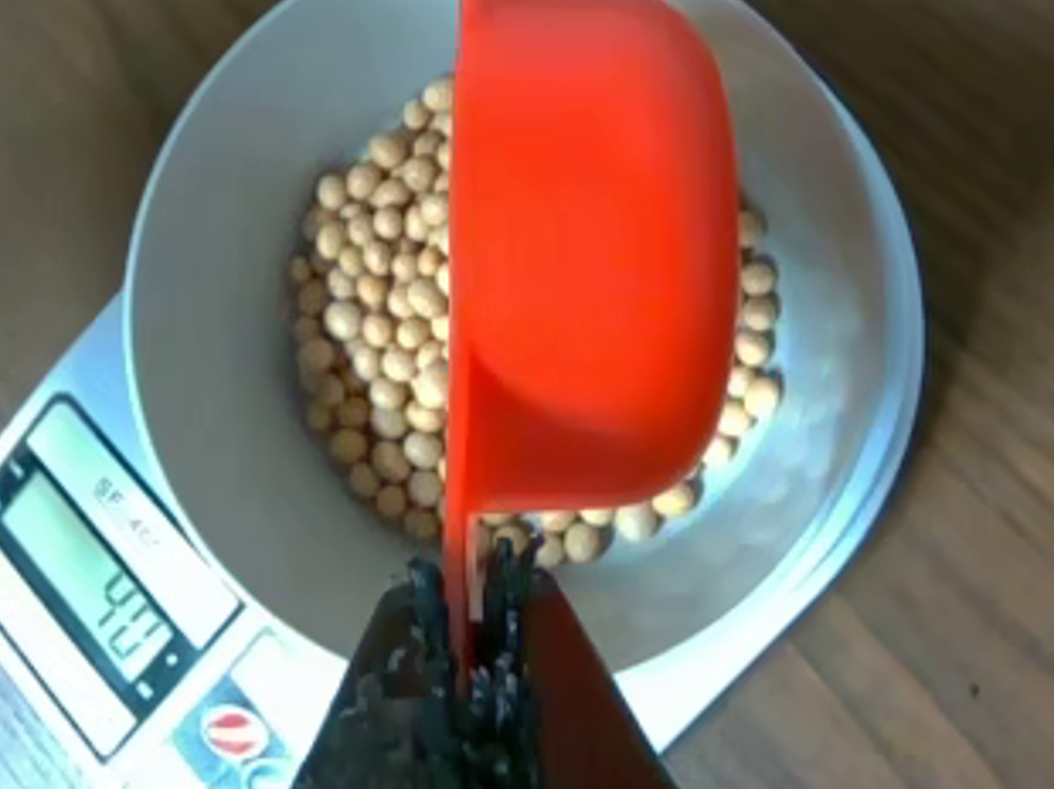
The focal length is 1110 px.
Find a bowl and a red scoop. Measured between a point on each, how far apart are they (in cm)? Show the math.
Bowl: at (215, 229), depth ≈ 19.8 cm
Red scoop: at (593, 246), depth ≈ 9.2 cm
Gap in the image plane ≈ 5.3 cm
Depth gap = 19.8 - 9.2 = 10.6 cm
Straight-line distance = √(gap in the image plane² + depth gap²) = √(5.3² + 10.6²) = 11.9 cm
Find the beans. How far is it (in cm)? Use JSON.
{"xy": [385, 396], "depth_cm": 20.7}
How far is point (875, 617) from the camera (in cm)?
22.6
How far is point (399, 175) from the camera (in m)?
0.212
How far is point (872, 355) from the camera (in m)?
0.154
